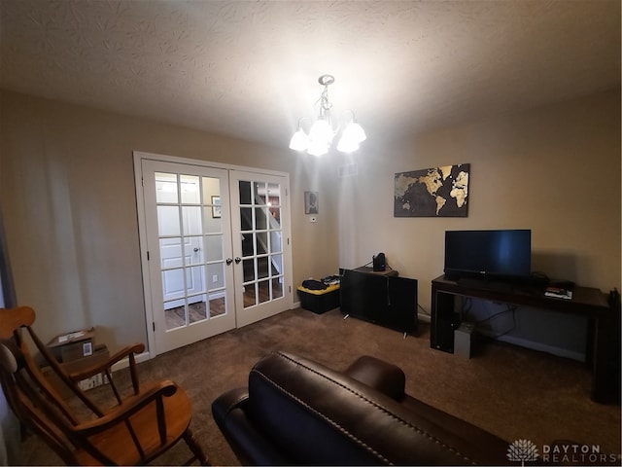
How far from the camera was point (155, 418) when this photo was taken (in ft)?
4.32

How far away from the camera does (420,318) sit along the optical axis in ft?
10.5

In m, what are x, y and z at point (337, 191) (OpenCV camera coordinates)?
(0.43, -0.68, 4.01)

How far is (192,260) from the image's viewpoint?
2.81m

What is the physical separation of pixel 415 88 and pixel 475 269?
1763 millimetres

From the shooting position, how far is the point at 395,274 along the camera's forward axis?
3264 mm

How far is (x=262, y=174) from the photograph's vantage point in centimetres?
323

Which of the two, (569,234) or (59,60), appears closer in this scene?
(59,60)

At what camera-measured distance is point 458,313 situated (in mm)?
2744

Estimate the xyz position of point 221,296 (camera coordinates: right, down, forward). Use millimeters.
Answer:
(-1081, 754, 2977)

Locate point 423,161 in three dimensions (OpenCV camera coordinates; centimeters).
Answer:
(139, -90, 307)

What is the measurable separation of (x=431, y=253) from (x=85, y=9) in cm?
346

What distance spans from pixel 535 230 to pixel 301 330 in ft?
8.71

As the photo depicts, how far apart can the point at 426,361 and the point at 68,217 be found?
11.0ft

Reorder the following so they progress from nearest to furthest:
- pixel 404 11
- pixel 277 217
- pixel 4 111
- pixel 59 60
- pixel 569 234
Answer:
pixel 404 11 < pixel 59 60 < pixel 4 111 < pixel 569 234 < pixel 277 217

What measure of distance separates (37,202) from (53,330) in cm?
102

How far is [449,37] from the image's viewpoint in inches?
54.7

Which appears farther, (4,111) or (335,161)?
(335,161)

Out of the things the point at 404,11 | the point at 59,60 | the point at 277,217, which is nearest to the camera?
the point at 404,11

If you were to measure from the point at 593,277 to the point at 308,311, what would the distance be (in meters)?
2.95

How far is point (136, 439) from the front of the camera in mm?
1049

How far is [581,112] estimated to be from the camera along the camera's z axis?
2152 mm

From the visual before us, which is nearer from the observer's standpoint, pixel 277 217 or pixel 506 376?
pixel 506 376
